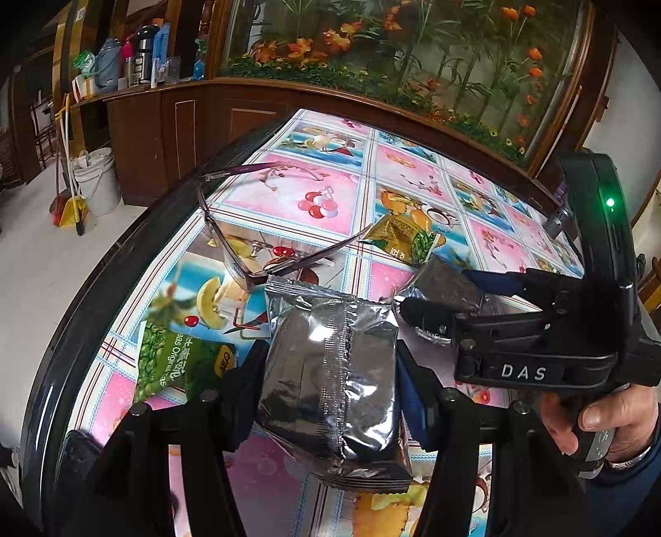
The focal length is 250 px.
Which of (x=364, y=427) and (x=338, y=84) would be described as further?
(x=338, y=84)

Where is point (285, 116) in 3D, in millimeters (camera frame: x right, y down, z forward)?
(-83, -304, 402)

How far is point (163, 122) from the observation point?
0.85 meters

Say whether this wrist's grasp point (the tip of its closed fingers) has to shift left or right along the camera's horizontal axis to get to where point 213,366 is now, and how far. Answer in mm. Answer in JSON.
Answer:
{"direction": "left", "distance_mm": 57}

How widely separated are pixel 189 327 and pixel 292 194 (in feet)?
0.56

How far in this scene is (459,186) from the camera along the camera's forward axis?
0.40 m

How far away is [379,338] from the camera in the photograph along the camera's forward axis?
110 millimetres

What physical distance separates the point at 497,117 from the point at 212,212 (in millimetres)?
1481

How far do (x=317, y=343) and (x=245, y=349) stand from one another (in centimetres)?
5.9

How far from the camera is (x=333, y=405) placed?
0.09 meters

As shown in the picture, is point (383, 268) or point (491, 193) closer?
point (383, 268)

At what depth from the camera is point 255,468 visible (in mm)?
98

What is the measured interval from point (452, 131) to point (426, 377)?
51.50 inches

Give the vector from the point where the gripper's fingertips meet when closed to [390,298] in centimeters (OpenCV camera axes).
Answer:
(4.7, -2.0, 5.9)

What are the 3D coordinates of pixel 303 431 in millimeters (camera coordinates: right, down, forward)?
(-10, 58, 84)

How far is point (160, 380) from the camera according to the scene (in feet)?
0.29

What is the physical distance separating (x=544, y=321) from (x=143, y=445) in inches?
6.51

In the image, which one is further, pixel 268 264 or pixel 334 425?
pixel 268 264

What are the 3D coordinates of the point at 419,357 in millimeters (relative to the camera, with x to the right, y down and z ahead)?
(62, 55, 162)

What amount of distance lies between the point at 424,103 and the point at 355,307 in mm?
1271

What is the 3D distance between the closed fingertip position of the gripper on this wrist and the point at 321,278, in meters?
0.07

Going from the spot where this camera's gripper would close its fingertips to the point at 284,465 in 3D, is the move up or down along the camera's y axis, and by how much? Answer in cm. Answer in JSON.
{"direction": "down", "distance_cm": 6.1}

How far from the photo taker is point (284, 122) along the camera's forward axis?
1.259ft

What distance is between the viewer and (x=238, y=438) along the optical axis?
6.8 cm

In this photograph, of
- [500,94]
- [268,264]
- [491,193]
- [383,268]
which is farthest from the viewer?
[500,94]

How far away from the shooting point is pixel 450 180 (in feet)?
1.33

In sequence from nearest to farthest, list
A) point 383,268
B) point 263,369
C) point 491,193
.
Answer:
point 263,369 → point 383,268 → point 491,193
